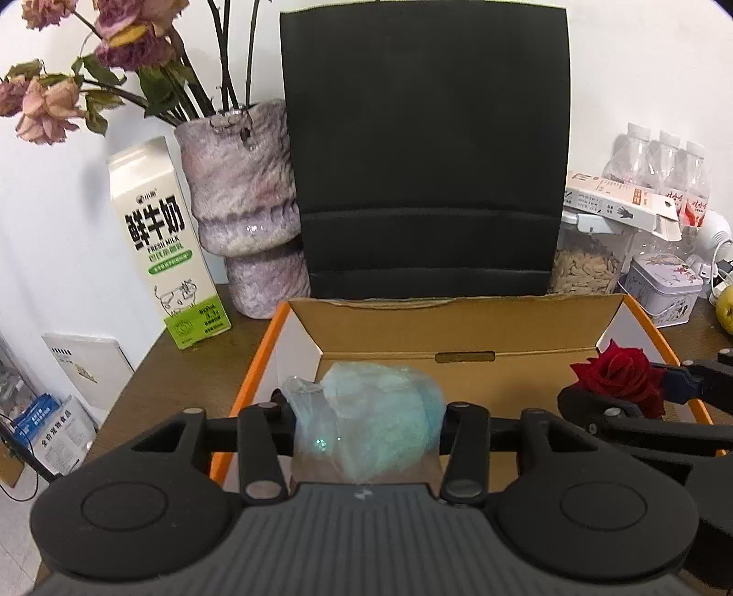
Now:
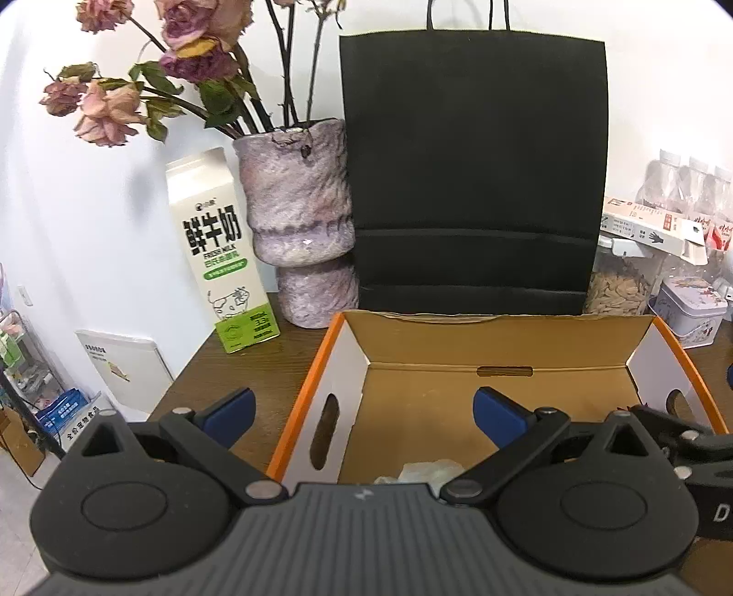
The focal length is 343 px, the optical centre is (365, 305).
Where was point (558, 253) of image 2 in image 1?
[518, 231]
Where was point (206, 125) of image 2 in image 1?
[146, 114]
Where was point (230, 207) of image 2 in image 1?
[172, 198]
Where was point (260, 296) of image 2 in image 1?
[208, 288]
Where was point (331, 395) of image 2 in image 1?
[277, 390]
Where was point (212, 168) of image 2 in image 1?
[153, 158]
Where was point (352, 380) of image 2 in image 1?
[302, 372]
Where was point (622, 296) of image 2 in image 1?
[590, 274]
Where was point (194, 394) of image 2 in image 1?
[149, 395]
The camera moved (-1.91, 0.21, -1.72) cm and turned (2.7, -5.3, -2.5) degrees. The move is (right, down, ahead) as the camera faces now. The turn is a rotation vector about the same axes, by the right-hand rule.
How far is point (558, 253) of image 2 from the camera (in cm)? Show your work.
In image 1: (518, 231)
Lens distortion: too large to triangulate
Depth: about 30.9 cm
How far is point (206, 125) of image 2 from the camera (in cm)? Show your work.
In image 1: (146, 114)
Lens distortion: too large to triangulate
Depth: about 29.1 cm
